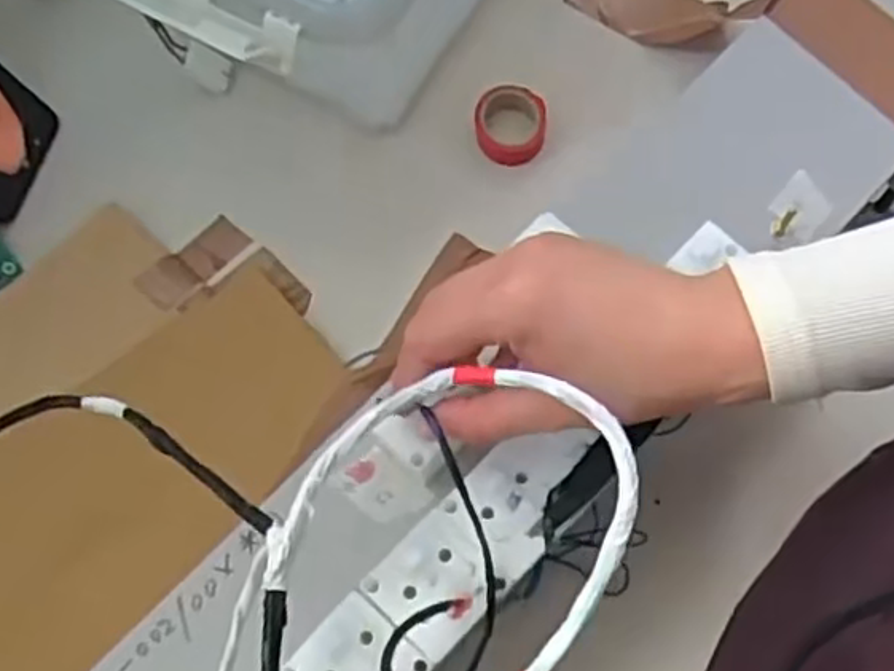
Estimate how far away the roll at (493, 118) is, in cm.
58.0
